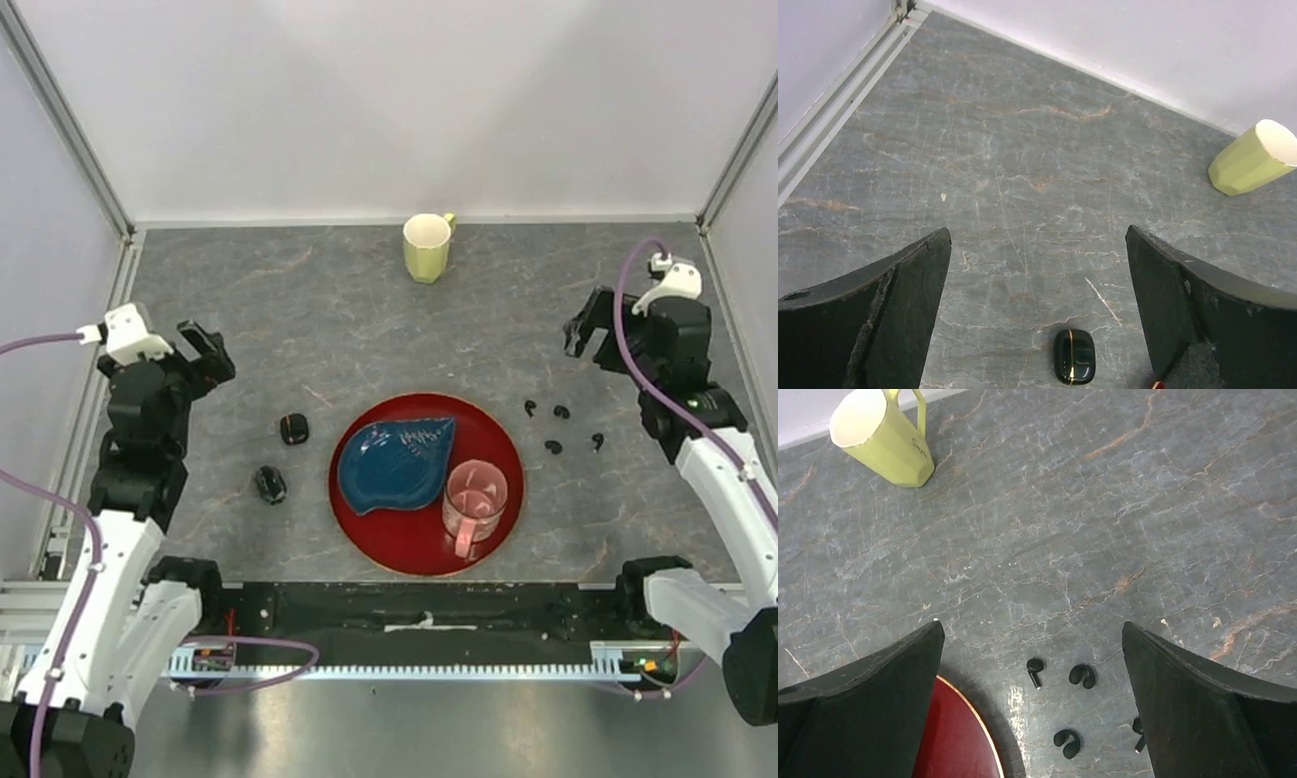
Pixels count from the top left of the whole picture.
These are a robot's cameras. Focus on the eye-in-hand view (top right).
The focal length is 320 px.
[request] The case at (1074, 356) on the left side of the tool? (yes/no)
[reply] no
